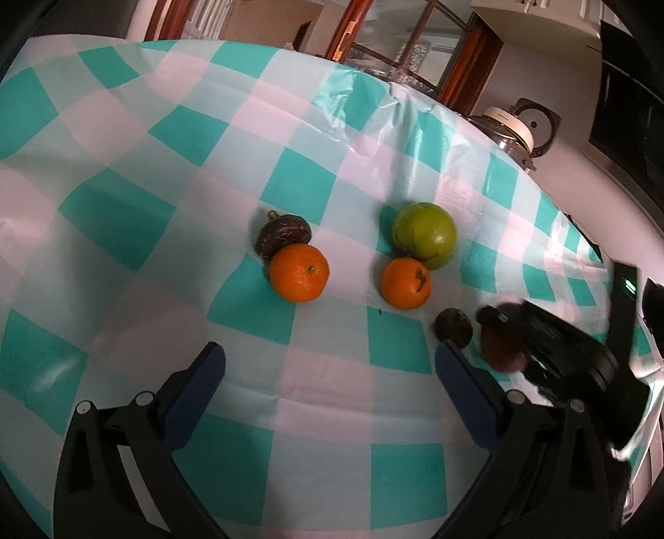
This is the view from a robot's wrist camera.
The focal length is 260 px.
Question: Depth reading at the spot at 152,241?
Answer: 0.111 meters.

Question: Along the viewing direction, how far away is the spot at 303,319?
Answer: 0.176 meters.

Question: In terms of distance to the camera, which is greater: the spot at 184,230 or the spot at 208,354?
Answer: The spot at 184,230.

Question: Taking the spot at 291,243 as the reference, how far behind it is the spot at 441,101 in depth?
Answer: 0.924 meters.

